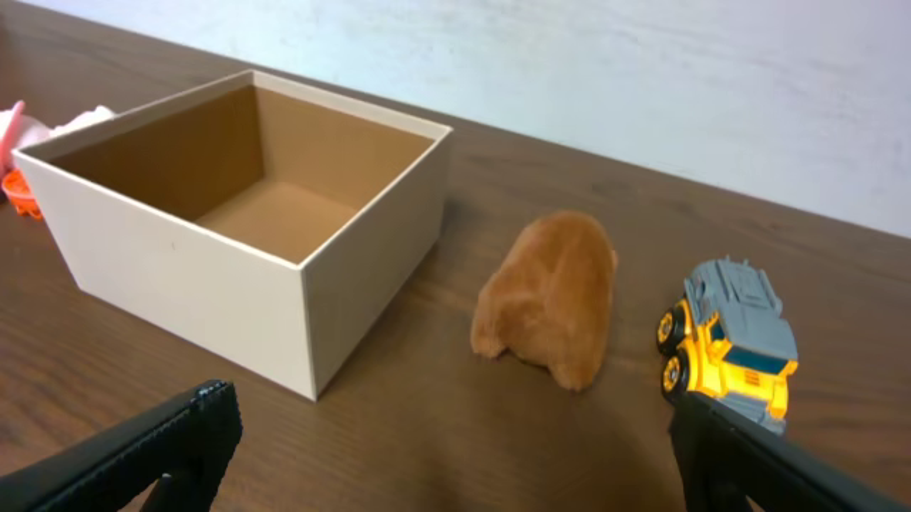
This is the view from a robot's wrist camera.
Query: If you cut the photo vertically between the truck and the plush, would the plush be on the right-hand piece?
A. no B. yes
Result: A
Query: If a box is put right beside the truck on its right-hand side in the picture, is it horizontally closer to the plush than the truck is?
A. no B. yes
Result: A
